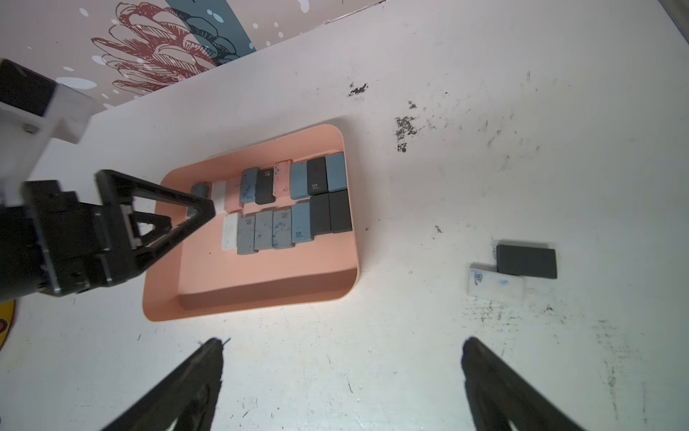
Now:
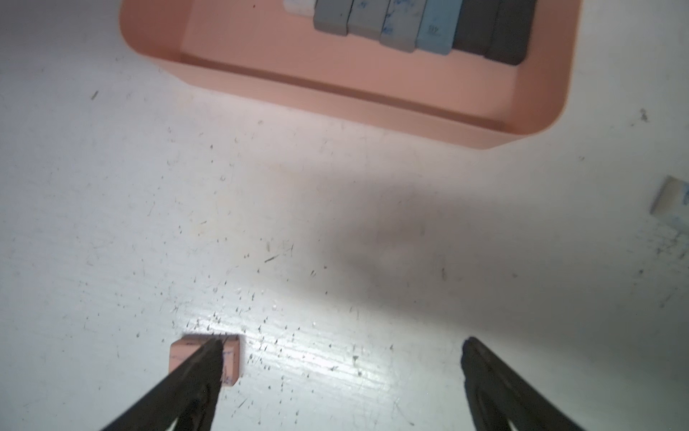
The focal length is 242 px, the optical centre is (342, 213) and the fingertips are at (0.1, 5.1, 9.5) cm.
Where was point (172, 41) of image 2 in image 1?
[172, 290]
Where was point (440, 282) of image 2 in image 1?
[350, 394]
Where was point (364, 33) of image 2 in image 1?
[265, 248]
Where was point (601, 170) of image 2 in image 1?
[425, 275]
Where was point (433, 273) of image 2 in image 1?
[344, 389]
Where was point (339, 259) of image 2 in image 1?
[285, 399]
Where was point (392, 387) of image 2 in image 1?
out of view
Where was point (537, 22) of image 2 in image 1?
[351, 205]
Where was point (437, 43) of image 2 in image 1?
[303, 240]
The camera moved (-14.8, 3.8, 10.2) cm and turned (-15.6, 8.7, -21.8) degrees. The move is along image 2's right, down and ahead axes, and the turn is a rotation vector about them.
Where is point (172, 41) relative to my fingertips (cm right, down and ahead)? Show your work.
Same point in image 1: (172, 290)
Lens distortion: small, but non-square pixels can throw off triangulation
Depth by eye ≈ 17.7 cm
Right of the camera ≈ -12.5 cm
Down from the camera ≈ -11.8 cm
Offset = (right, down, depth) - fingertips = (-12.5, -11.8, 17.7) - (0.1, 5.1, 9.5) = (-12.6, -16.9, 8.2) cm
Would the fingertips close on that exact spot? no
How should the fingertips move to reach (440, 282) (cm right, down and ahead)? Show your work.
Same point in image 1: (350, 394)
Lens distortion: small
Without the rotation = (350, 394) rotated by (15.6, -8.7, 21.8) degrees = (267, 296)
Parallax in x = 267 - 440 = -173 px
Pixels from centre = 267 - 342 = -75 px
Depth = (focal length × move right - pixels from centre × move ahead) / parallax = (242 × (-14.8) - (-75) × 10.2) / (-173) = (-3581.6 - (-765)) / (-173) = -2816.6 / (-173) = 16.3 cm
Right of the camera ≈ 6.7 cm
Down from the camera ≈ 4.3 cm
Offset = (right, down, depth) - fingertips = (6.7, 4.3, 16.3) - (0.1, 5.1, 9.5) = (6.6, -0.8, 6.8) cm
Would the fingertips close on that exact spot? no
